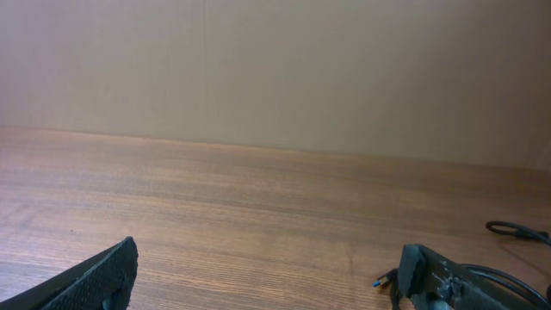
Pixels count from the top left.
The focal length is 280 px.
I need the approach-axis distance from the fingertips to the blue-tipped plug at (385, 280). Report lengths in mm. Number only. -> 155
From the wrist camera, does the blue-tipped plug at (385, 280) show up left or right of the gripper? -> right
